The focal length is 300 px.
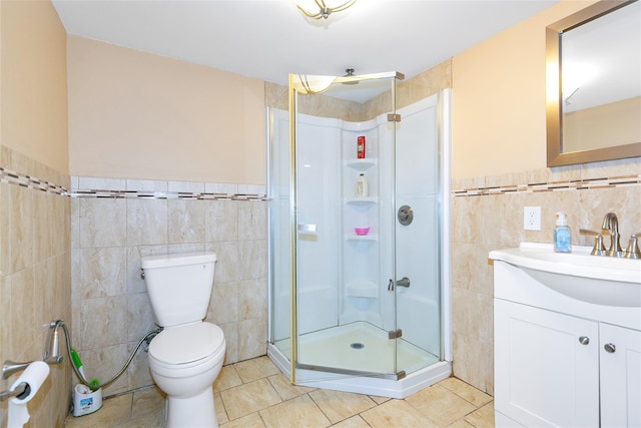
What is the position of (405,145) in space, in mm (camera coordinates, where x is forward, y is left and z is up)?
(2195, -622, 500)

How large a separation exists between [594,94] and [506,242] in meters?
0.80

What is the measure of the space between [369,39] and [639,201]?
154 centimetres

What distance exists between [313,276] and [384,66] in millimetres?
1634

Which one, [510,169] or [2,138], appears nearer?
[2,138]

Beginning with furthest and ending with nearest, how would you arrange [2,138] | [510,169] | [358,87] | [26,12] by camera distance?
[358,87], [510,169], [26,12], [2,138]

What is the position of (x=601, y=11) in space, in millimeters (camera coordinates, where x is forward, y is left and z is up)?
(1326, -1247, 898)

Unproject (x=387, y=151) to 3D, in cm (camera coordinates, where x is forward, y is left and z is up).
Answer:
(225, -50, 47)

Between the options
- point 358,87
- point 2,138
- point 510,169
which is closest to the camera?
point 2,138

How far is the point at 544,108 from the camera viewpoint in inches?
60.6

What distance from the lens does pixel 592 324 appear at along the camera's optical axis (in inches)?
43.8

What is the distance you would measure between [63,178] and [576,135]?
103 inches

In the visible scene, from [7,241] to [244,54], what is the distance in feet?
5.20

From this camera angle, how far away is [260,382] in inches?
76.3

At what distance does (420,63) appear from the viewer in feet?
6.90

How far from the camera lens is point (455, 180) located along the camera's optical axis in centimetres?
198

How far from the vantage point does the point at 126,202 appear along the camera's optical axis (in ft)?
6.09

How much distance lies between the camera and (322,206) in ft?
7.85

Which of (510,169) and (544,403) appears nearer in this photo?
(544,403)

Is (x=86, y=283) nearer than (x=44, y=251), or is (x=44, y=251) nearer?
(x=44, y=251)

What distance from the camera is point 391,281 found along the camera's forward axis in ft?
7.09

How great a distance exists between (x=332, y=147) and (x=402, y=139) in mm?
560

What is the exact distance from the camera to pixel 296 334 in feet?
6.42
